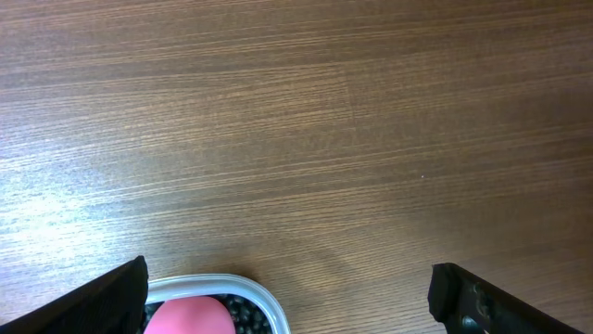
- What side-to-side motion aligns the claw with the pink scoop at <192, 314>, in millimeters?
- left by 68 millimeters
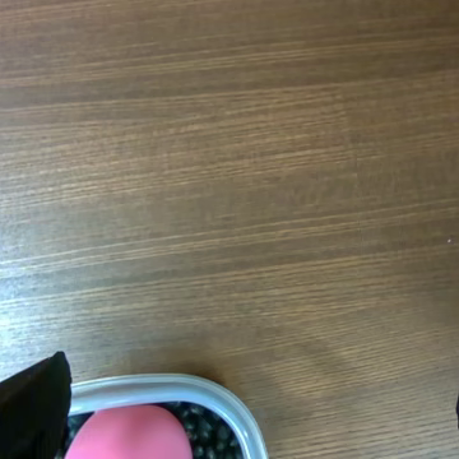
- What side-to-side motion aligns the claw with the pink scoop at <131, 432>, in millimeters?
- left by 69 millimeters
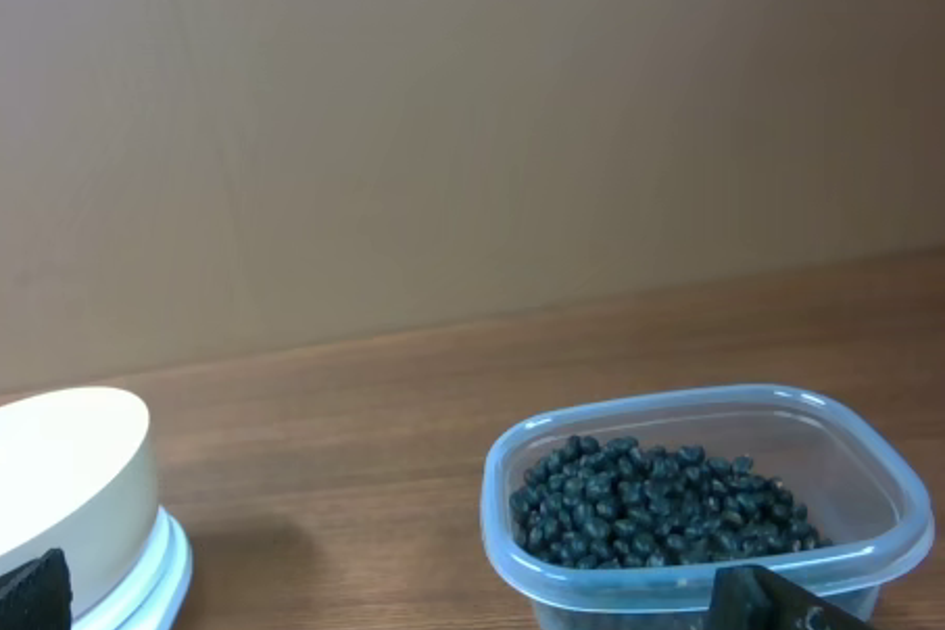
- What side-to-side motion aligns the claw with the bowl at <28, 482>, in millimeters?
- left by 225 millimeters
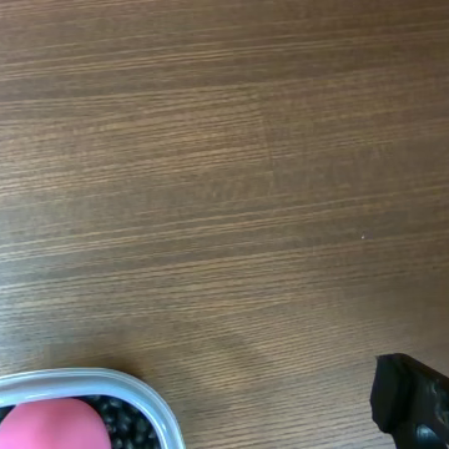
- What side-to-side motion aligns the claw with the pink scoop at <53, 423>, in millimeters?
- left by 69 millimeters
